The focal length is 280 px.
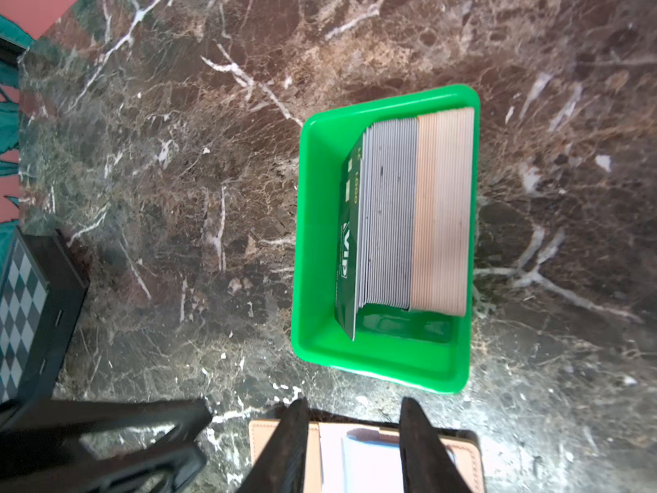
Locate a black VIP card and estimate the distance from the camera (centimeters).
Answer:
(346, 238), 15.7 centimeters

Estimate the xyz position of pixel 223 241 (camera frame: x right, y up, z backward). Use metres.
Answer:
(-0.092, 0.003, -0.254)

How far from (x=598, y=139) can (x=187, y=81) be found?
331 mm

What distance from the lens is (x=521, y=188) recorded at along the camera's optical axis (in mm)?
140

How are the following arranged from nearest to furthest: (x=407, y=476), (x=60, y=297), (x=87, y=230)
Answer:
(x=407, y=476)
(x=60, y=297)
(x=87, y=230)

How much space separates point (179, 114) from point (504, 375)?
13.53 inches

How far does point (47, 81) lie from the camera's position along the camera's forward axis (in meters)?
0.460

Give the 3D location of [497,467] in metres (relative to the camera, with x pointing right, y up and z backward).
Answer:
(0.092, -0.112, -0.139)

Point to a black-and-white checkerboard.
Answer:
[12,315]

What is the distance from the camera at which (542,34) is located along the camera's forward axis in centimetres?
13.9

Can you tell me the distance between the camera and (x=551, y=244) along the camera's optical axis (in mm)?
132

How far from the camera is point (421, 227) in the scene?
124mm

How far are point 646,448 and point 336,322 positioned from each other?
0.515ft

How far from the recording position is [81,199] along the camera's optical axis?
39.3cm

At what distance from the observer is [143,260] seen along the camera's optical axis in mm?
315

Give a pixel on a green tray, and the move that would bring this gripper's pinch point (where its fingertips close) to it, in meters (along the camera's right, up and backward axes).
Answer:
[322,238], offset (-0.010, 0.057, -0.076)

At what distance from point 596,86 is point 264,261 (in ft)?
0.738

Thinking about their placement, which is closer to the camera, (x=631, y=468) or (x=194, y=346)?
(x=631, y=468)

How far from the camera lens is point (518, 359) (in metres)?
0.136

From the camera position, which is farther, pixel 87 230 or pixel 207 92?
pixel 87 230
